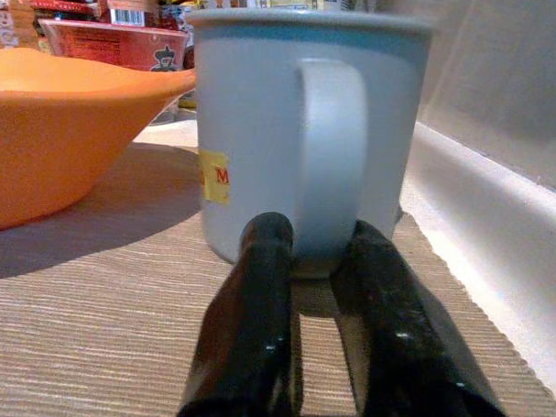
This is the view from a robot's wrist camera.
- Relative to the camera, is pixel (x=158, y=285) farther off than the grey mug at pixel (x=300, y=126)?
- Yes.
- Would you say pixel (x=215, y=271) sits under 20 centimeters away from the camera?
- Yes.
- please estimate depth for pixel (x=299, y=381)
Tell me briefly.
- Close to 8.5 centimeters.
- What's the camera depth reading for pixel (x=125, y=208)? Tell me briefly.
- Somewhere near 16.6 centimeters.
- Quick one: depth of pixel (x=70, y=106)? Tell me briefly.
- Estimated at 10.3 centimeters.
- What's the as-the-crow-flies distance from the grey mug at pixel (x=300, y=126) to pixel (x=70, y=106)? Tell me briefly.
- approx 6.6 centimeters
